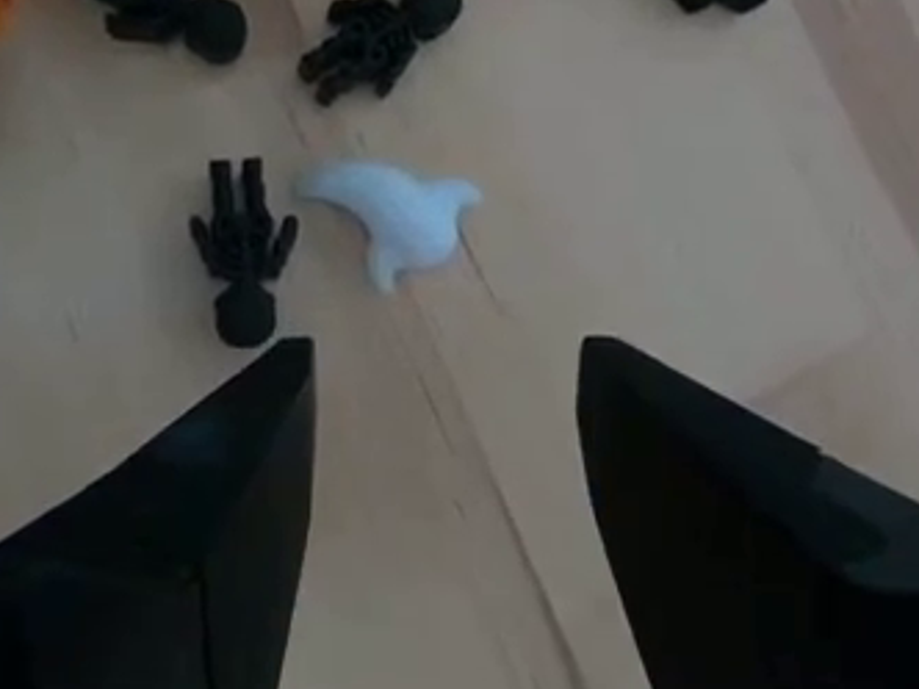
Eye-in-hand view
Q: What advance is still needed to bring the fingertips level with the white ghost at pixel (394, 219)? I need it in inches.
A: 2.5 inches.
